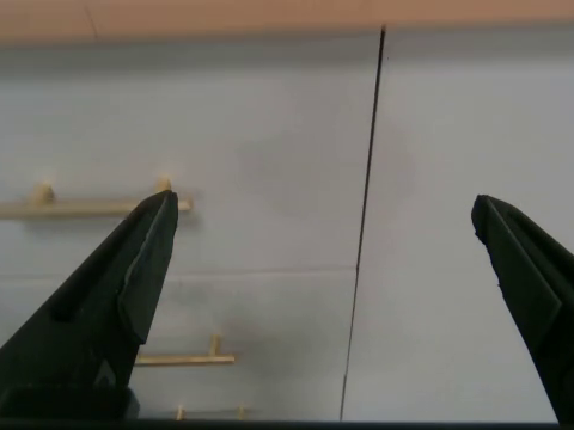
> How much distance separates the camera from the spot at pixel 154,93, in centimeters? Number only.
26.3
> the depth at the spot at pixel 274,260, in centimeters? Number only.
41.0
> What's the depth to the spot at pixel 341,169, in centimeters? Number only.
32.3
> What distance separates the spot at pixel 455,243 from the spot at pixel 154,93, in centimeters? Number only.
32.0
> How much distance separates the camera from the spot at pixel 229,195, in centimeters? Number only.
33.7
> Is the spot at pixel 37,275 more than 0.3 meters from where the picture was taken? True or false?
true
